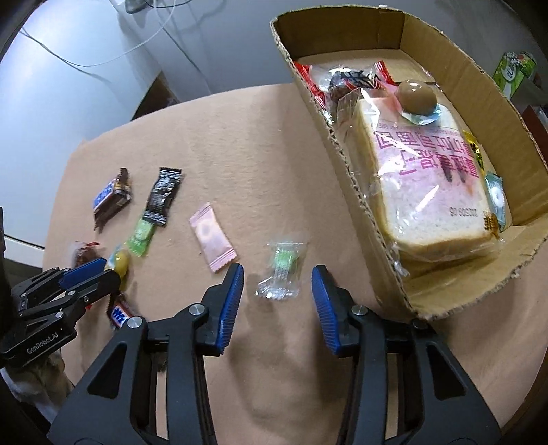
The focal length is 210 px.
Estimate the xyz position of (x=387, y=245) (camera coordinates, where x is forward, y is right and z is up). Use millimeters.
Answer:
(89, 53, -14)

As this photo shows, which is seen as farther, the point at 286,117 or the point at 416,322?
the point at 286,117

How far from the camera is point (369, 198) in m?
0.10

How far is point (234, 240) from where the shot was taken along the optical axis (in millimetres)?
145

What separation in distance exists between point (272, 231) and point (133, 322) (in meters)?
0.10

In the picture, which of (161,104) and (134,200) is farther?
(161,104)

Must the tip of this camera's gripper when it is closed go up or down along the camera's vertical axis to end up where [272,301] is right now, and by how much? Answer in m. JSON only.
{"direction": "down", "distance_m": 0.018}

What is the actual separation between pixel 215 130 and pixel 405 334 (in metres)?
0.20

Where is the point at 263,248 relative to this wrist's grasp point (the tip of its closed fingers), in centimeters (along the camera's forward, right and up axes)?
(1.0, -0.9, 1.5)

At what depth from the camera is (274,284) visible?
127 millimetres

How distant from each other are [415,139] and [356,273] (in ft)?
0.29

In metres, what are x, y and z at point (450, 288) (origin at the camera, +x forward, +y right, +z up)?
(0.075, 0.089, -0.037)

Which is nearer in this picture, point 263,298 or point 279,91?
point 263,298

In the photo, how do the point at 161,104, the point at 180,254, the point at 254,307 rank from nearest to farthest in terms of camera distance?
the point at 254,307 → the point at 180,254 → the point at 161,104

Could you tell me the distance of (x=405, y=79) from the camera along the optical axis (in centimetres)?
15.0

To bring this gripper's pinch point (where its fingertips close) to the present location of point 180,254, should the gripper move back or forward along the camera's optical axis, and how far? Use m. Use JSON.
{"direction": "forward", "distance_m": 0.021}

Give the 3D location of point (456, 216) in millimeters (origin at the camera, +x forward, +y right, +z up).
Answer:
(77, 91, 0)

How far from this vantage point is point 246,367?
0.385 feet

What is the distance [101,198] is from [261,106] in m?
0.19

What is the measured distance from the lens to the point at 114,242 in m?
0.17

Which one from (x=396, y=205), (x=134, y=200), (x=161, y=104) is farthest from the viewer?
(x=161, y=104)

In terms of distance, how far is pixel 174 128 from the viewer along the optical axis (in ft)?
0.64

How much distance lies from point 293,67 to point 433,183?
0.10m

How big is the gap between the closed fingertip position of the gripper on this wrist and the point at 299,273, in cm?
1.4

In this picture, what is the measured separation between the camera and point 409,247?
0.278 ft

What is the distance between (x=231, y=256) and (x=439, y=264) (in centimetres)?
13.1

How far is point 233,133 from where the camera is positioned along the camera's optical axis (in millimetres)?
173
